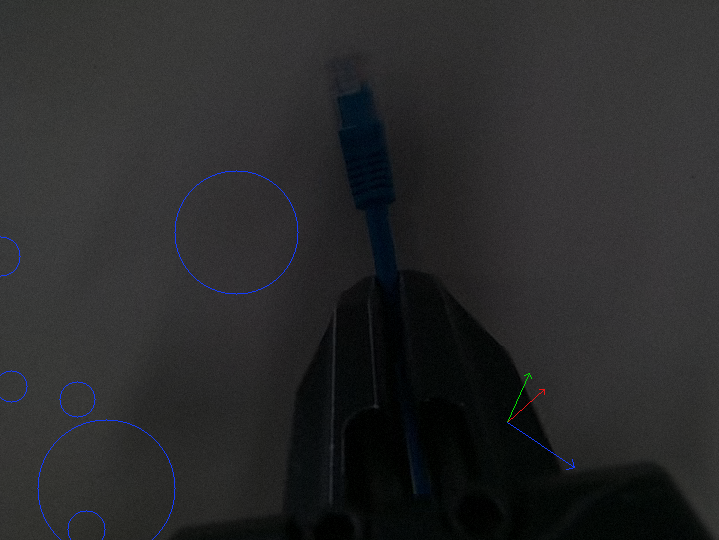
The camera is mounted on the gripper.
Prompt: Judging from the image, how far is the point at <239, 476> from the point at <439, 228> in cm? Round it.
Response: 7

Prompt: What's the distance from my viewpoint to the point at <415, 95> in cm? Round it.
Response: 11

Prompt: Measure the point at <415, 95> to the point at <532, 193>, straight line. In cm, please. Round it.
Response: 4

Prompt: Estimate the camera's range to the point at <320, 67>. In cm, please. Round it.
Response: 11

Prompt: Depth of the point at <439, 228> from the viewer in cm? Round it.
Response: 11

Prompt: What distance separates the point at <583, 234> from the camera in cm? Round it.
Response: 10

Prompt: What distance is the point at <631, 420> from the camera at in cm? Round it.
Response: 9

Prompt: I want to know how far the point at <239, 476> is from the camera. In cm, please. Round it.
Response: 10

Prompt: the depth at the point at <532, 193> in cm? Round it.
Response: 11

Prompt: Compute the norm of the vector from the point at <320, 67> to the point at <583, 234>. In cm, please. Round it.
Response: 7

